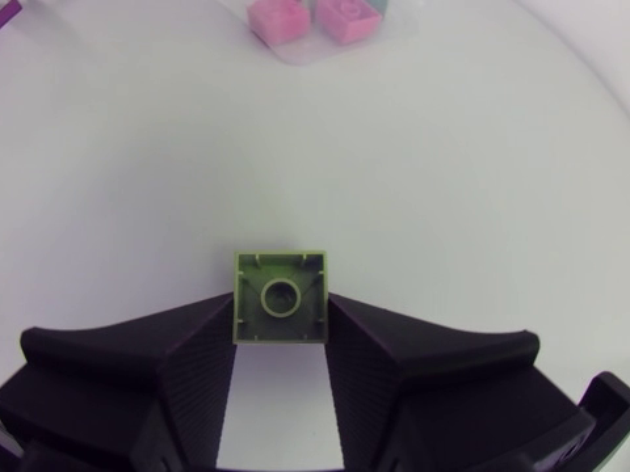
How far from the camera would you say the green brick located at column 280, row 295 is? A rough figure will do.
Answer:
0.10 m
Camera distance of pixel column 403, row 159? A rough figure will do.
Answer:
0.16 m
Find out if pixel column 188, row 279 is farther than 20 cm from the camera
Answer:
no
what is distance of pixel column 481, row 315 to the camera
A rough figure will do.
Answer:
0.13 m
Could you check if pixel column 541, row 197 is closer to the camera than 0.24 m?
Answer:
yes
